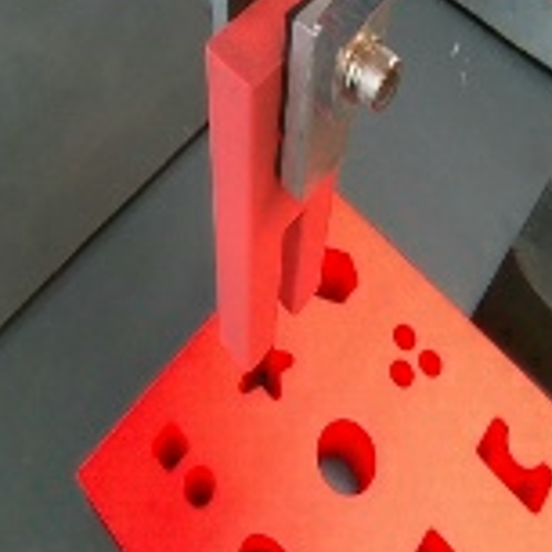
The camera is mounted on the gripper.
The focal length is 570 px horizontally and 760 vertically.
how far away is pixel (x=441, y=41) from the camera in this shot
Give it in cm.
roughly 56.4 cm

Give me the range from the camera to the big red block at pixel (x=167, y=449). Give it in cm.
roughly 34.7 cm

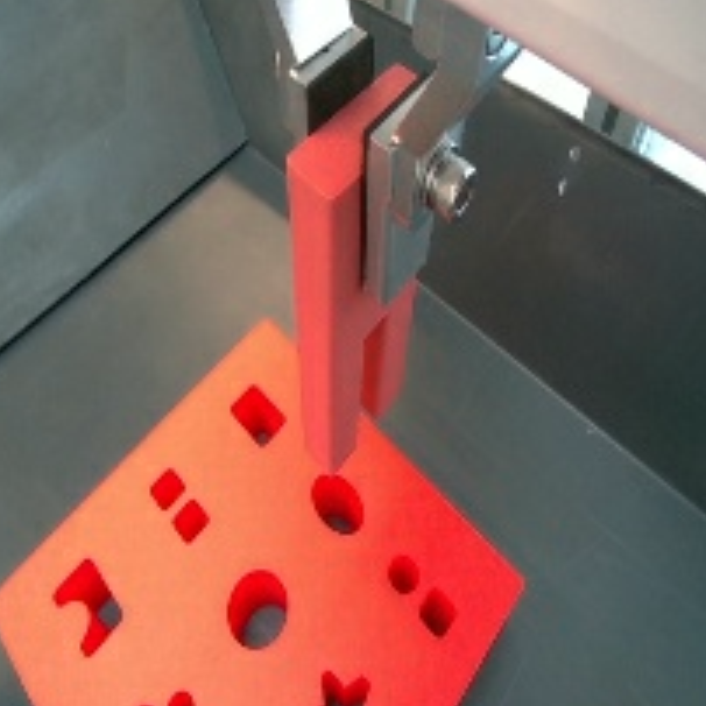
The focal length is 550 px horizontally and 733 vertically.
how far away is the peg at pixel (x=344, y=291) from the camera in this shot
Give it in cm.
roughly 13.9 cm

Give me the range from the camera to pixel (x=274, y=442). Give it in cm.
roughly 36.5 cm

